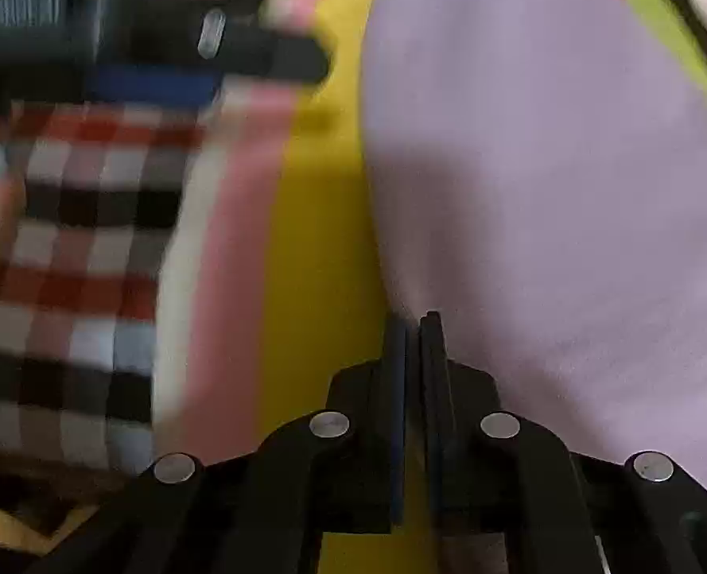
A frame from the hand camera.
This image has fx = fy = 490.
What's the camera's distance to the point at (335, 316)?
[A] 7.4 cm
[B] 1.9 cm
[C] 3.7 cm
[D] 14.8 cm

D

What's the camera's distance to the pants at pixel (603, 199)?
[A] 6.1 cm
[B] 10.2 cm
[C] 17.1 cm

C

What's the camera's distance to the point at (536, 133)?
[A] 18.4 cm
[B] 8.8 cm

A

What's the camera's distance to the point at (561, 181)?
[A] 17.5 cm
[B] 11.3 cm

A

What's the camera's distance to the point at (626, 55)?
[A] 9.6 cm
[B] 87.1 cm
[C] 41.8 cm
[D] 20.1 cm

D

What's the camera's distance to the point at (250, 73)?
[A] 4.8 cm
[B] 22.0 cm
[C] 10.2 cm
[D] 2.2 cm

C

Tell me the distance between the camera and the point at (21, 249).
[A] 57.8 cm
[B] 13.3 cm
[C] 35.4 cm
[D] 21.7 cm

C

